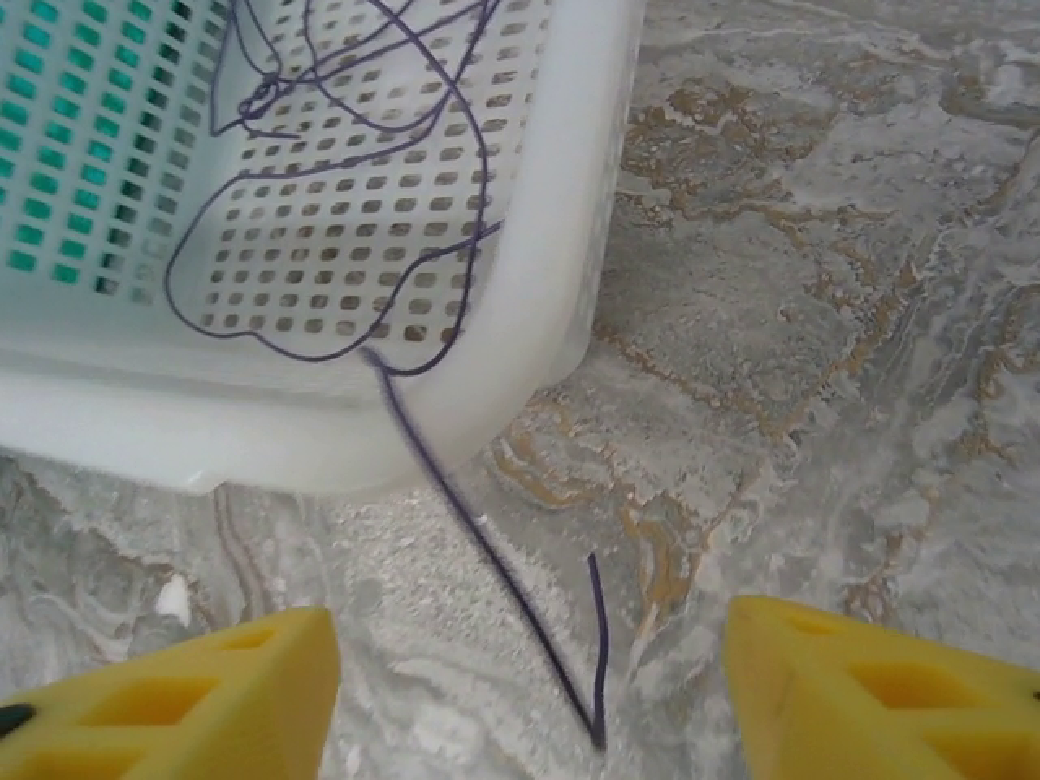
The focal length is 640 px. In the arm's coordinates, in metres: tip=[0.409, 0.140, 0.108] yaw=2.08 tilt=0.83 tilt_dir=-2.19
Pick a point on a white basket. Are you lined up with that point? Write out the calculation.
White basket: at (114, 389)
Where the gripper would land if lowered straight down: (670, 604)
Offset right in the image ≈ -0.082 m
Offset up in the image ≈ 0.046 m
Image right, in the arm's axes = (cos(yaw), sin(yaw)) = (cos(2.08), sin(2.08)) = (-0.487, 0.873)
Image up, in the arm's axes = (-sin(yaw), cos(yaw)) = (-0.873, -0.487)
Move = offset right × image right + offset up × image up = -0.082 × (-0.487, 0.873) + 0.046 × (-0.873, -0.487) = (0.000, -0.094) m
Target = tip + move = (0.409, 0.140) + (0.000, -0.094) = (0.409, 0.046) m
Length of the move = √(0.000² + (-0.094)²) = 0.094 m
Lined up (within 0.02 m)? 0.094 ≥ 0.02, so no
